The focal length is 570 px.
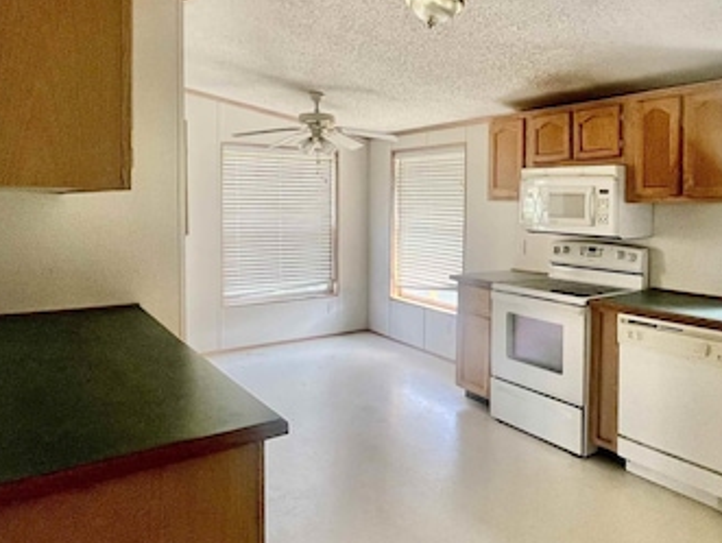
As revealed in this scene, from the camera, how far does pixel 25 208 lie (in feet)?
8.88

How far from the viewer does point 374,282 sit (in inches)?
256

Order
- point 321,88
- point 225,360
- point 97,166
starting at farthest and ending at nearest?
point 225,360
point 321,88
point 97,166

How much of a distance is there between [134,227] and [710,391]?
292 cm

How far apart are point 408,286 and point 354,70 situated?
2713mm

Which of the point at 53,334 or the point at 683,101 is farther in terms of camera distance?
the point at 683,101

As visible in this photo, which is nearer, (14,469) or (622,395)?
(14,469)

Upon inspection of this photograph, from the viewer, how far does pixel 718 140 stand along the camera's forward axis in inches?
107

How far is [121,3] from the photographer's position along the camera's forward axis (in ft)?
3.70

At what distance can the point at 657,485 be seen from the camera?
2.92m

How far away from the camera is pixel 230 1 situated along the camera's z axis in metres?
2.95

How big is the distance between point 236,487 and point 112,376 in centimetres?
60

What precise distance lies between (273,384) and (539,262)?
7.73 ft

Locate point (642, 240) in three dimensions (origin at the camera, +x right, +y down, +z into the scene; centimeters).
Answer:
(187, -20, 348)

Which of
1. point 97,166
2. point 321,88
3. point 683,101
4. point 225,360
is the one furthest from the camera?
point 225,360

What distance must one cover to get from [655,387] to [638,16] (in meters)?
1.87

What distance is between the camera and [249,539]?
1.42 meters

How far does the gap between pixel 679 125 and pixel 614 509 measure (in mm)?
2083

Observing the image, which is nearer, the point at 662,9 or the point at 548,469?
the point at 662,9

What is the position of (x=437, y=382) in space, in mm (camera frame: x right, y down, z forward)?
(683, 912, 4783)

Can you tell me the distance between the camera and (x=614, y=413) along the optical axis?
3096 mm

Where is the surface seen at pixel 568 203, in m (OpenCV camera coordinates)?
(1.40, -0.46, 3.58)

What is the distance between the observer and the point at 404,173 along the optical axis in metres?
5.89
